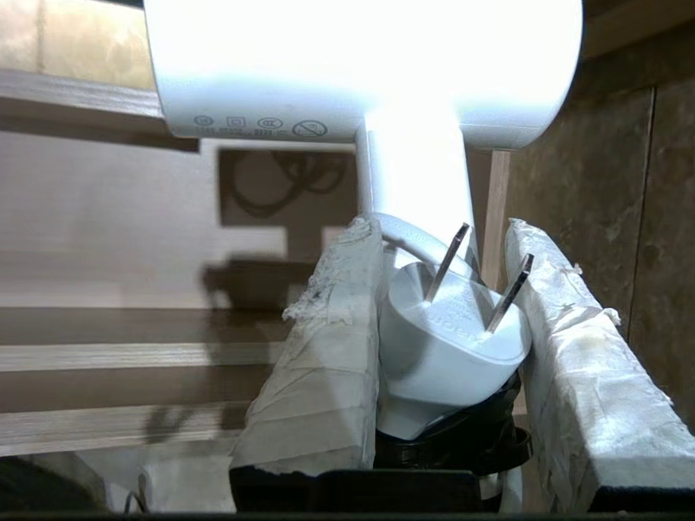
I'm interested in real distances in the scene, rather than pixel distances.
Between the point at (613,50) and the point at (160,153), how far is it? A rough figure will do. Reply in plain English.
They're about 427 mm apart.
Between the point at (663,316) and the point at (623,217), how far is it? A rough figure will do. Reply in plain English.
They're about 97 mm apart.
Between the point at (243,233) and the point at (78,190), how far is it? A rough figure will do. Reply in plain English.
They're about 146 mm apart.
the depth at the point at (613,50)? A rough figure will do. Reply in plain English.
Its depth is about 418 mm.
